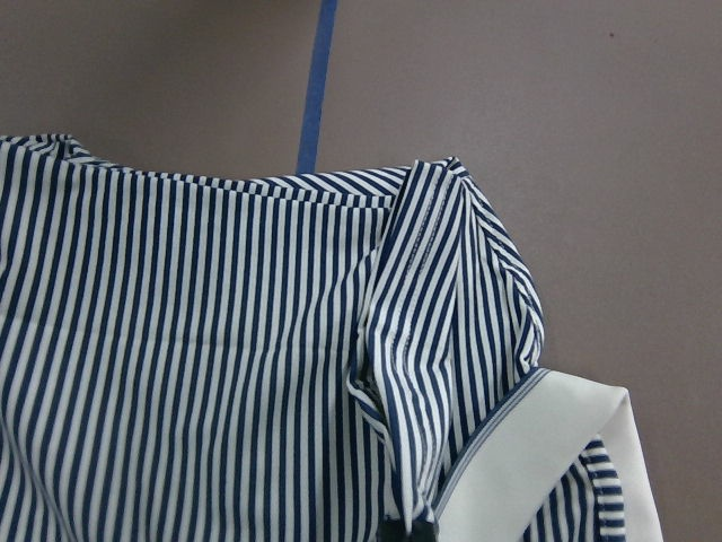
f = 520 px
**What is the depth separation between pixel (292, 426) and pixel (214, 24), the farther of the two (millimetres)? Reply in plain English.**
Estimated 88 mm.

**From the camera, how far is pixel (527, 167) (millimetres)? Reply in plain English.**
Depth: 299 mm.

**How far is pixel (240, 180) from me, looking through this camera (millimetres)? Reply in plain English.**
280 mm or so.

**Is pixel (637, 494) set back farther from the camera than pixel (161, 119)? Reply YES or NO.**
NO

